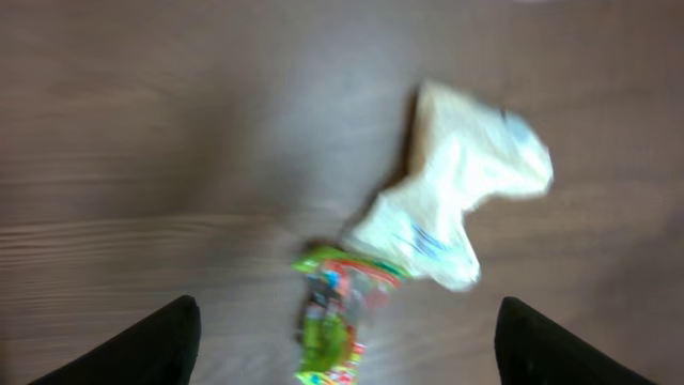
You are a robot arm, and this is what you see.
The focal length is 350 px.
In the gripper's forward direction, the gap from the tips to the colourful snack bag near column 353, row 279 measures 21.7 cm.
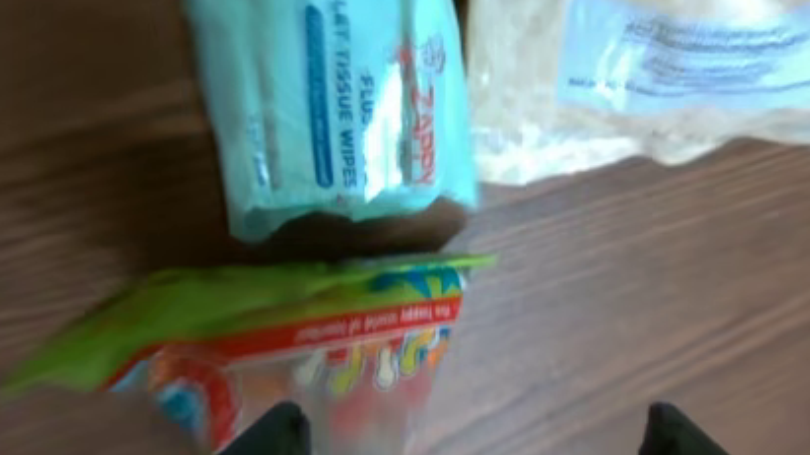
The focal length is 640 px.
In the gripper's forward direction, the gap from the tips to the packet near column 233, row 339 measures 6.6 cm.
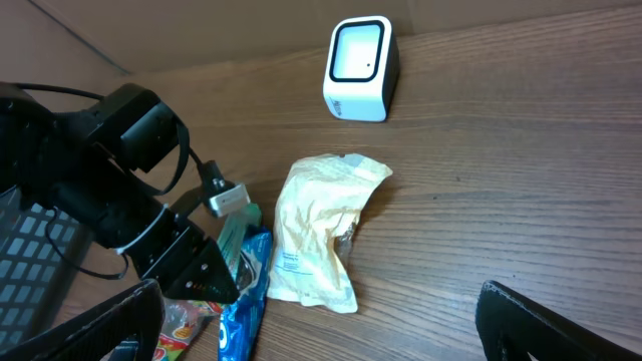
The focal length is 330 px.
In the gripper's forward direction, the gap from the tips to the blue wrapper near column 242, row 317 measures 22.0 cm.
